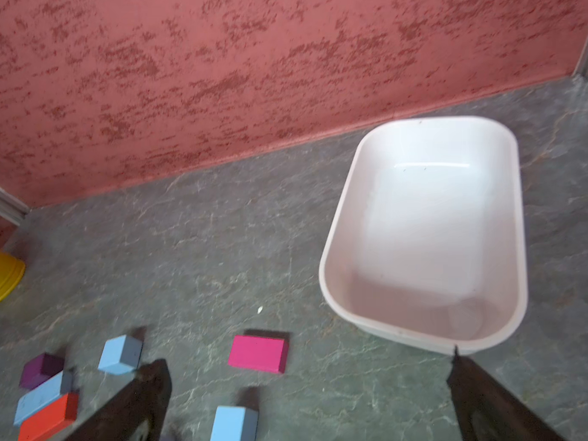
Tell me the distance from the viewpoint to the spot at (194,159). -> Approximately 59.0 centimeters
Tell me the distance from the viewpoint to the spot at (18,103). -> Approximately 52.0 centimeters
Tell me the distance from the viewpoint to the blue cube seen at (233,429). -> Approximately 25.7 centimeters
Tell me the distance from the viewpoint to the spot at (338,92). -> Approximately 45.5 centimeters
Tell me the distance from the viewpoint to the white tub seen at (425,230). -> Approximately 32.9 centimeters
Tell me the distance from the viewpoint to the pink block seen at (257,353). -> Approximately 30.4 centimeters
